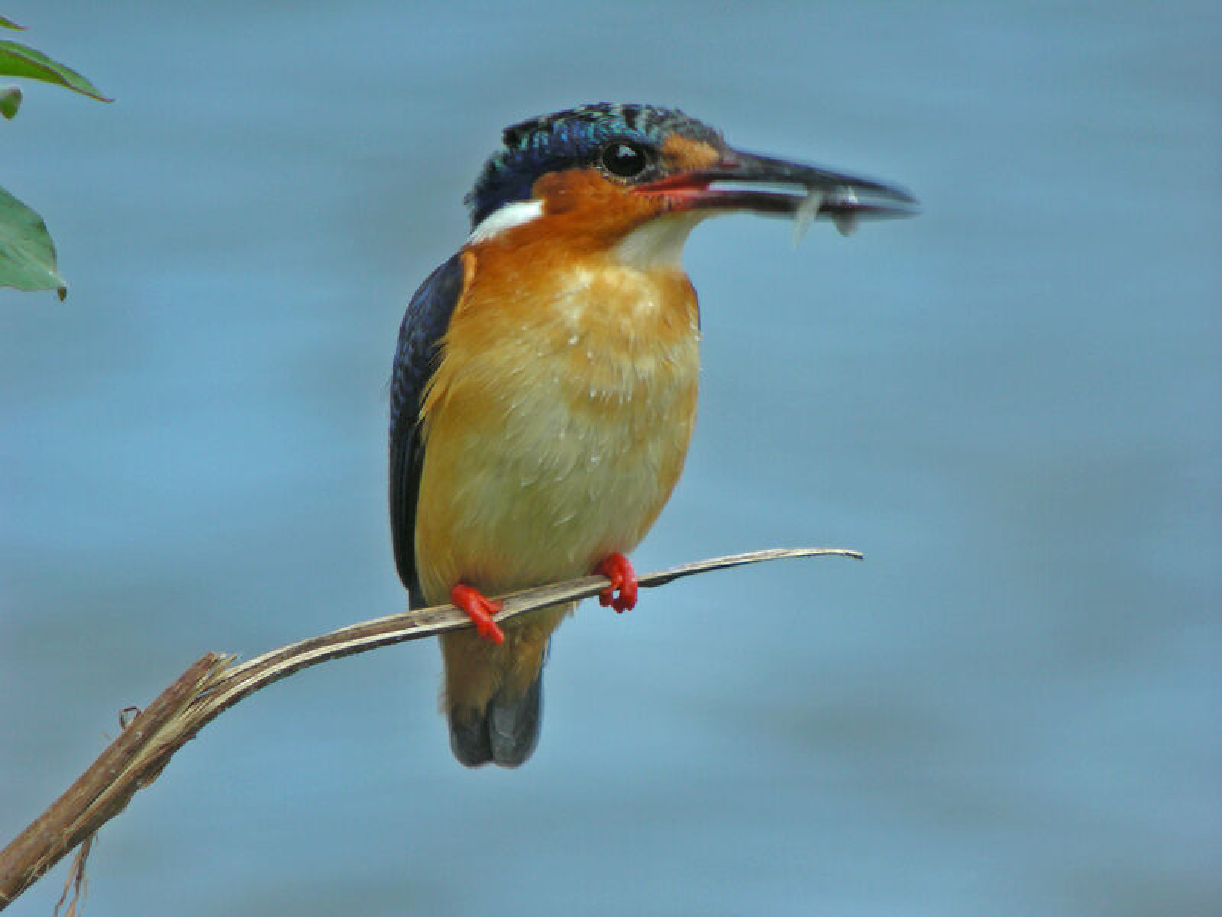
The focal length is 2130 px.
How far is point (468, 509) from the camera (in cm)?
36.5
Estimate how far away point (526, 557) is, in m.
0.369
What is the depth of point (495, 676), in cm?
41.0
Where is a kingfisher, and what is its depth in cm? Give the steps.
Location: (564, 378)
Edges: (454, 754), (669, 112)
Size in pixels = sqrt((669 - 454)^2 + (754 - 112)^2) = 677 px
Physical size: about 11.4 cm
Depth = focal length * physical size / size in pixels = 2130 * 11.4 / 677 = 35.9 cm
